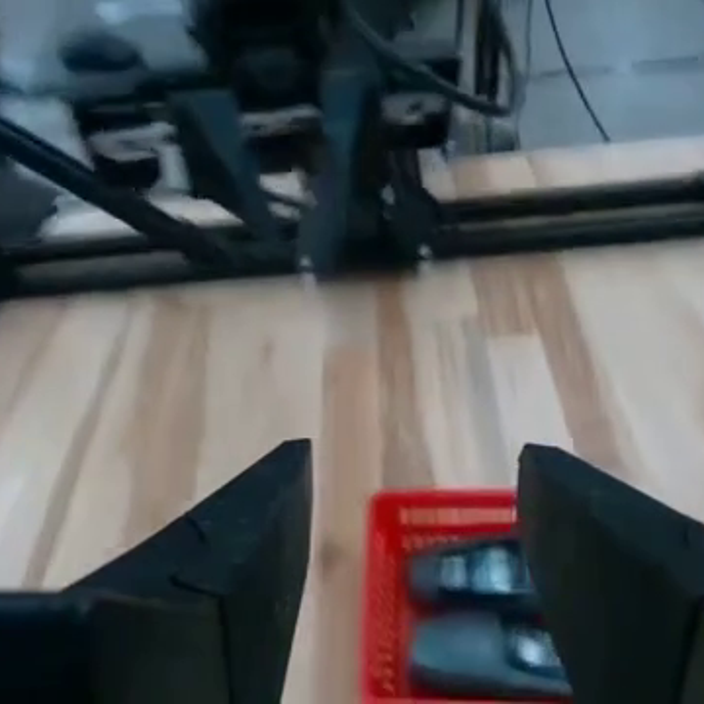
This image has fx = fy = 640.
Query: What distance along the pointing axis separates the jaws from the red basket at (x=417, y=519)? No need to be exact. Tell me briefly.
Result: About 8 inches along the axis.
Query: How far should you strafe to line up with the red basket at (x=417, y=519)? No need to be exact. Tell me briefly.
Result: Maybe 1 inch right.
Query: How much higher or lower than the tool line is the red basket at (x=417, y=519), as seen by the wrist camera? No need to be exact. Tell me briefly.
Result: 6 inches down.
